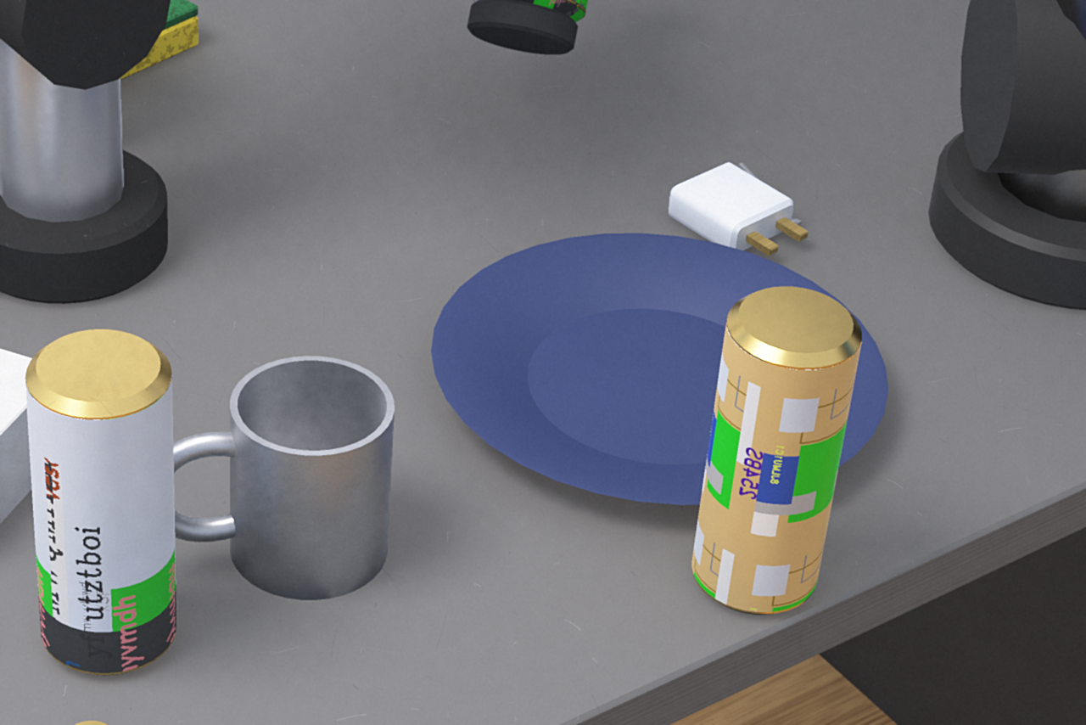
The actual distance between the can seen at [103, 499] and the charger seen at [734, 210] is close to 0.438 m.
Between the surface at [305, 411] and the plate seen at [613, 359], the distance is 0.182 m.
Of the plate seen at [613, 359] and the can seen at [103, 499], the one farther from the camera is the plate.
